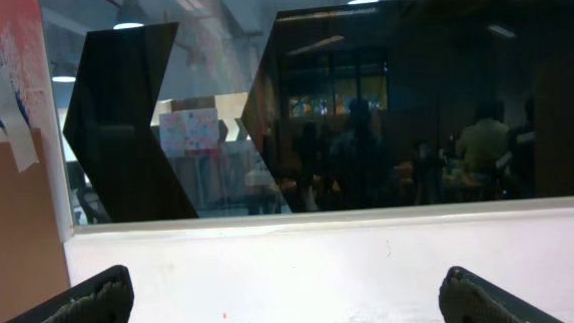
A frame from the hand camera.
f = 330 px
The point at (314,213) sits 70.9 cm from the camera.
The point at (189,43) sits 69.1 cm from the camera.
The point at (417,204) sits 69.4 cm from the camera.
